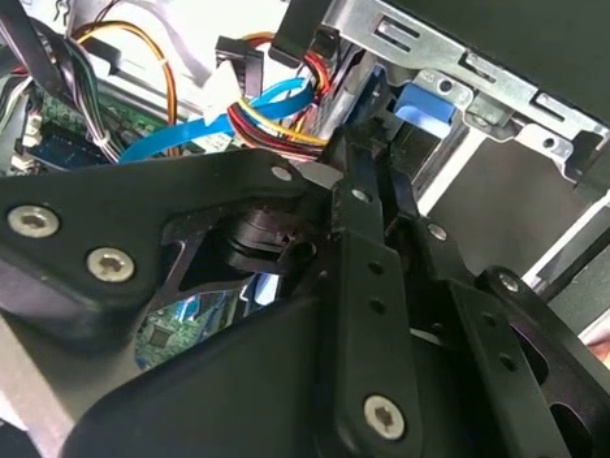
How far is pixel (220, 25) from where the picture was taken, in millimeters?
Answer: 289
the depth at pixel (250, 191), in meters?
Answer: 0.101
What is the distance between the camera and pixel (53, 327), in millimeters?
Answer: 68
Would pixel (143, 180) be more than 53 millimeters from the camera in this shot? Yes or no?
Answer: Yes
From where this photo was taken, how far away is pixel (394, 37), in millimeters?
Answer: 122
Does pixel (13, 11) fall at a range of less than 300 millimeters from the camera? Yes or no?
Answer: Yes
